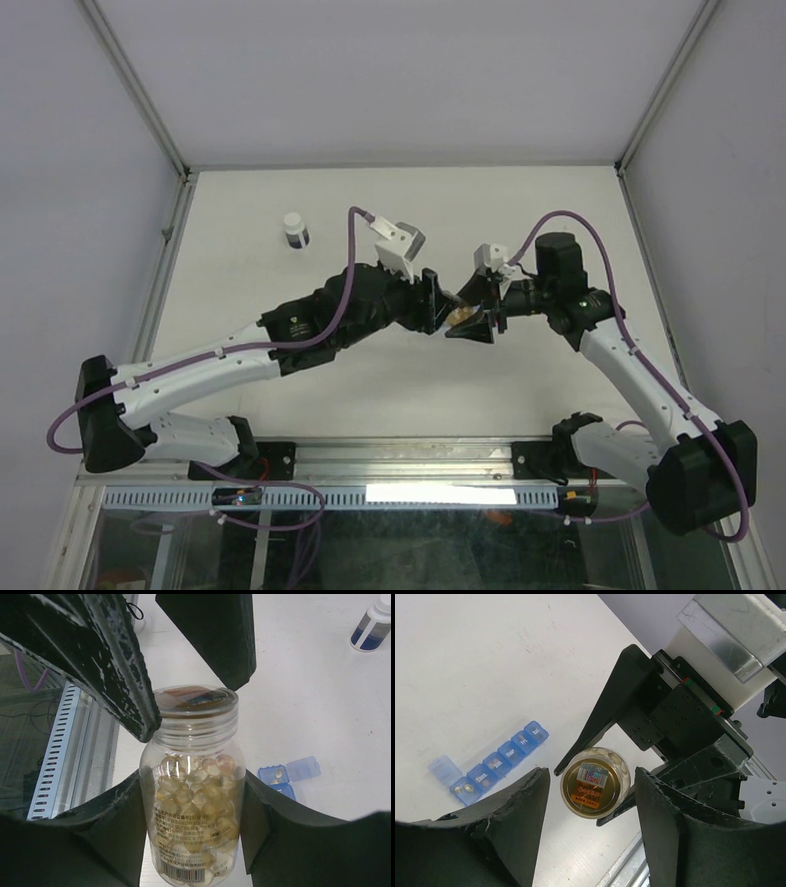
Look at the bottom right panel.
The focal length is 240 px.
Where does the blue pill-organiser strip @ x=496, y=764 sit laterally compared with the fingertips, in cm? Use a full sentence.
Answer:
Relative to the jaws, the side-to-side position of the blue pill-organiser strip @ x=496, y=764 is 14.8 cm left.
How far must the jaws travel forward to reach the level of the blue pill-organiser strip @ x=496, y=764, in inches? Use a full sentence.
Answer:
The axial distance from the jaws to the blue pill-organiser strip @ x=496, y=764 is 5.0 in.
